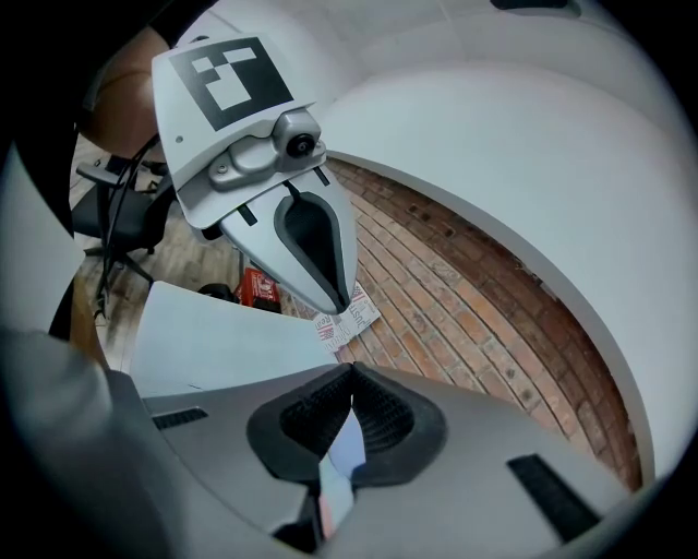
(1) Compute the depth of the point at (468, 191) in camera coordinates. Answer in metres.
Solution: 0.408 metres.
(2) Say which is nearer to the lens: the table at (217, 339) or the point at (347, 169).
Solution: The table at (217, 339).
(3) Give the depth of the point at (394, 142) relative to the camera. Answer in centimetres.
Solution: 66.2 centimetres.
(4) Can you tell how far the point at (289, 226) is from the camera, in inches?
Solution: 5.2 inches.
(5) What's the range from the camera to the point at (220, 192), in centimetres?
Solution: 9.2 centimetres.
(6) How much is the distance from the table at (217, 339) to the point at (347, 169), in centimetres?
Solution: 124.6 centimetres.
